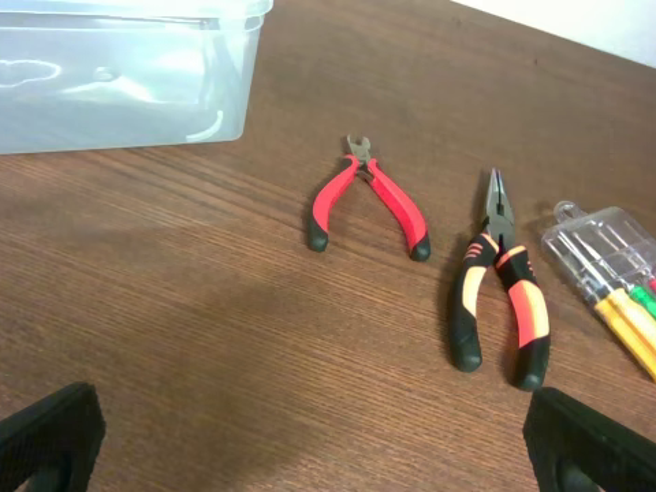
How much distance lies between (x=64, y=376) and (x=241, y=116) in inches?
7.12

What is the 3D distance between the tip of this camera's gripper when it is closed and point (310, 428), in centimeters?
12.0

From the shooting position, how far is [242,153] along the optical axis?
302 millimetres

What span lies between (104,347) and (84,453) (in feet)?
0.432

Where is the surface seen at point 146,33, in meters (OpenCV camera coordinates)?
(-0.091, -0.107, 0.218)

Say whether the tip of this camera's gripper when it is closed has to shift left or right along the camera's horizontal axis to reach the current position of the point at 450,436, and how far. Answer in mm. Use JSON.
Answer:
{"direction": "right", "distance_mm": 62}

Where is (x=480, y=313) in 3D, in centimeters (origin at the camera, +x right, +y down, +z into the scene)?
(8.9, 4.0, 26.4)

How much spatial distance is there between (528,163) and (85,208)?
32.7 centimetres

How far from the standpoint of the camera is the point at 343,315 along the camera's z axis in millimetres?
243

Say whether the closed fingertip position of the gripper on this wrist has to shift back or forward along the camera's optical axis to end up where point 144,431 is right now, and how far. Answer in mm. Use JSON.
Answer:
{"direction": "forward", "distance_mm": 93}

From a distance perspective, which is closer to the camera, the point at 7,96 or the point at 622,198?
the point at 7,96

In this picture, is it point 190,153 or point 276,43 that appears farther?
point 276,43

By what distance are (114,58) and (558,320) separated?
11.48 inches

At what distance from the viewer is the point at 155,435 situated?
188mm

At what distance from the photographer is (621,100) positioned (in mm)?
467

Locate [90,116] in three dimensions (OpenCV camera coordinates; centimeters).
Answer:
(-13.7, -7.5, 25.0)

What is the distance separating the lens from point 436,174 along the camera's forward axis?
332 millimetres

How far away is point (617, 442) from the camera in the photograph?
0.231 feet

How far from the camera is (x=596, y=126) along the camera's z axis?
0.425m

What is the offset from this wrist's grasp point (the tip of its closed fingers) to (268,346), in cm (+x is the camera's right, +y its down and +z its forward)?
(-2.7, 1.6, 12.8)

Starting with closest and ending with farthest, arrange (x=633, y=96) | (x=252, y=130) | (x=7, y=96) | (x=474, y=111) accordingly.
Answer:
(x=7, y=96) → (x=252, y=130) → (x=474, y=111) → (x=633, y=96)

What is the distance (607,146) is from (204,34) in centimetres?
36.5

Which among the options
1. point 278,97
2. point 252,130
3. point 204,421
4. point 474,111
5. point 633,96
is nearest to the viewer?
point 204,421

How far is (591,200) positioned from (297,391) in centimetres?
28.3

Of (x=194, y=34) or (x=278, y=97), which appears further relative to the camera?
(x=278, y=97)

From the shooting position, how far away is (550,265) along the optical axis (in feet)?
0.983

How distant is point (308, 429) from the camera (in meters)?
0.203
